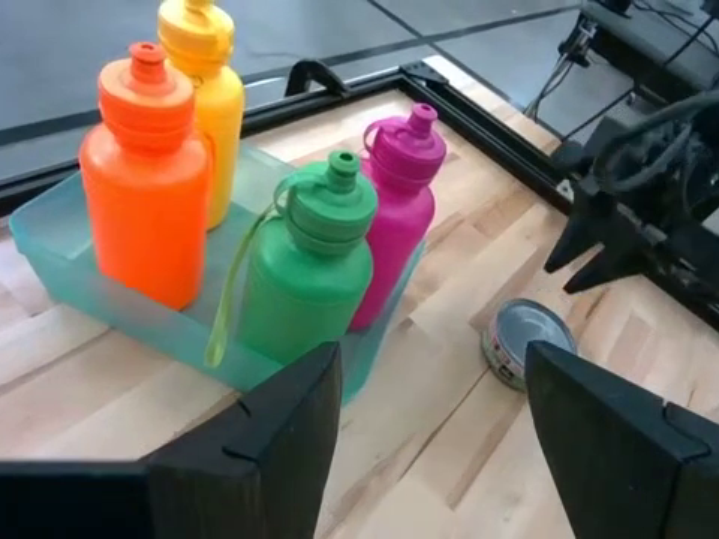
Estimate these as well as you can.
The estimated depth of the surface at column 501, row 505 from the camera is 35.8 centimetres.
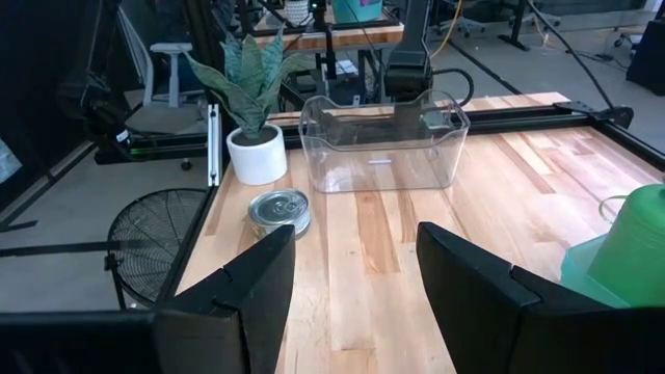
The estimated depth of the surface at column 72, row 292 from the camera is 140.4 centimetres.
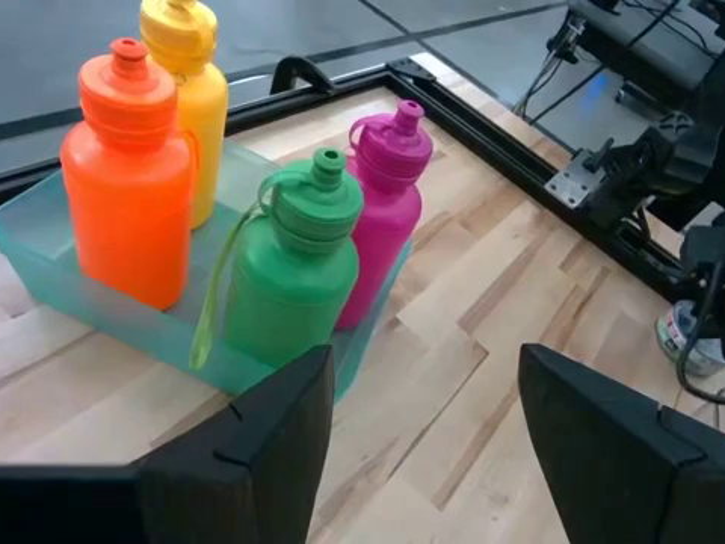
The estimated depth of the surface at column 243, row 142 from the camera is 55.0 centimetres.
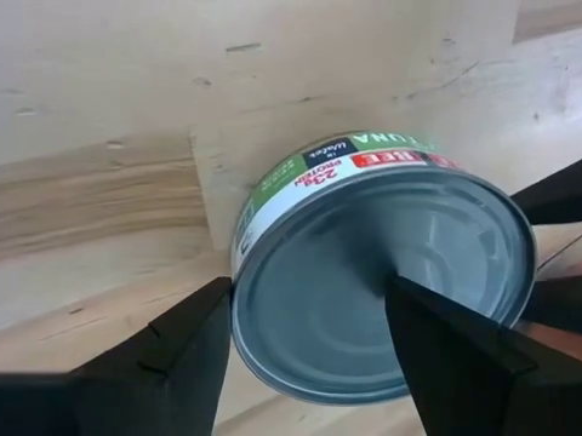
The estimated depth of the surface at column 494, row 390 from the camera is 6.4 centimetres.
